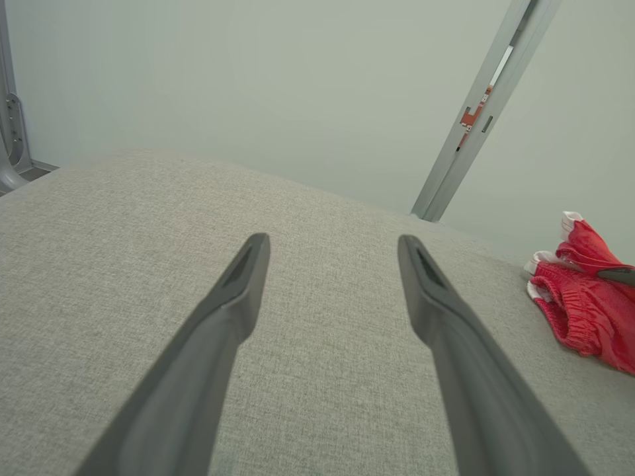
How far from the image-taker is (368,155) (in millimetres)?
710

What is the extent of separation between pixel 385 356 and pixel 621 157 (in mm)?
765

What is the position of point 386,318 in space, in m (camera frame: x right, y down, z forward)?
(0.058, 0.065, 0.263)

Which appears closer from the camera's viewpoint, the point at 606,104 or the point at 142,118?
the point at 606,104

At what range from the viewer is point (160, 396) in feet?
0.20

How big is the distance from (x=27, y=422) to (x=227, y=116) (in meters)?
0.66

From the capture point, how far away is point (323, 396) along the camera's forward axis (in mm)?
201

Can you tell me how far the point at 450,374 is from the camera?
0.07 m

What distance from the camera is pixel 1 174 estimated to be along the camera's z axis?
0.71 m

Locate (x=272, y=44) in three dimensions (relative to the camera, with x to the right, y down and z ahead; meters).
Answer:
(-0.086, -0.381, 0.616)

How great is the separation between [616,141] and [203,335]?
2.884 ft

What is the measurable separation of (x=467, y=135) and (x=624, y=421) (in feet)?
1.85

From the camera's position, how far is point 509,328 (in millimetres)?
292

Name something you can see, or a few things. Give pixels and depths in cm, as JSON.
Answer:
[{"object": "garment", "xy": [627, 324], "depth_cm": 27.1}]

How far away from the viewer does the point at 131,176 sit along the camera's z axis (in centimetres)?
35.6

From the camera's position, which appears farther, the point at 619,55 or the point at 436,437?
the point at 619,55

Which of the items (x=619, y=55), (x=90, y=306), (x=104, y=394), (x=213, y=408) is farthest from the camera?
(x=619, y=55)

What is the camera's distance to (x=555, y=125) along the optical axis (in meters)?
0.62
